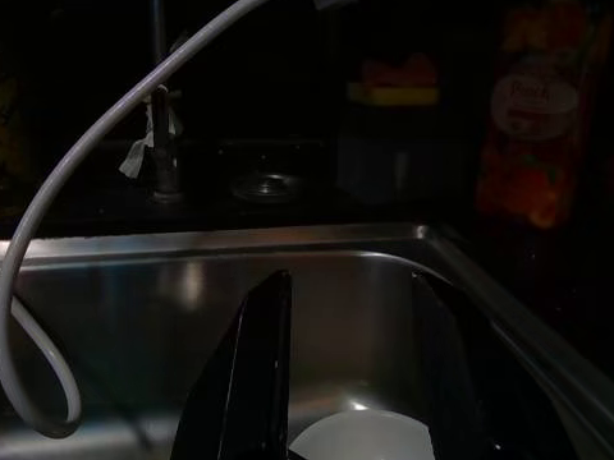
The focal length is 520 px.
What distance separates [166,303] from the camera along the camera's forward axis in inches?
18.70

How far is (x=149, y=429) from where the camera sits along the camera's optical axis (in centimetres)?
49.1

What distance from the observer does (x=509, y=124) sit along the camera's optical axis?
471mm

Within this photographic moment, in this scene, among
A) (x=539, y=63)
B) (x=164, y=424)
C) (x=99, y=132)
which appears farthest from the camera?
(x=164, y=424)

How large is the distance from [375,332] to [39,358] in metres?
0.31

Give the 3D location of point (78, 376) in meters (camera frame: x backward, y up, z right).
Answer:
(-0.477, -0.135, -0.210)

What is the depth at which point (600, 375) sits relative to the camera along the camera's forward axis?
1.002 feet

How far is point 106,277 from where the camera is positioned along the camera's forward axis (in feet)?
1.51

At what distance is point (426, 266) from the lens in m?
0.48

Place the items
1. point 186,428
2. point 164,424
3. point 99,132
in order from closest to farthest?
1. point 186,428
2. point 99,132
3. point 164,424

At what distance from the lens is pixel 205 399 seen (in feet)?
0.24

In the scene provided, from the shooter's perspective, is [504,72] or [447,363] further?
[504,72]

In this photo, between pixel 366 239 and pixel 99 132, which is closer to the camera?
pixel 99 132

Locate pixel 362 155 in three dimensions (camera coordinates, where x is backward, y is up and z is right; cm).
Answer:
(-52.3, 7.6, 5.7)

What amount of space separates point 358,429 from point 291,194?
239 mm

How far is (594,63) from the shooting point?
1.419 feet

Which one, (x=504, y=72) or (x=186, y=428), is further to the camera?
(x=504, y=72)

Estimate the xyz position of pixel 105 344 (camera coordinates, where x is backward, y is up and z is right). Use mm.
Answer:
(-474, -105, -184)

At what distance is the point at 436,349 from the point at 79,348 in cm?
45.0

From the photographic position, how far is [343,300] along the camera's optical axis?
0.51m

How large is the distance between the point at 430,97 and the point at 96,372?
16.31 inches

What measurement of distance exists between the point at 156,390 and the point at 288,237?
0.631 feet

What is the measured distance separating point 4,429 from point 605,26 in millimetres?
639
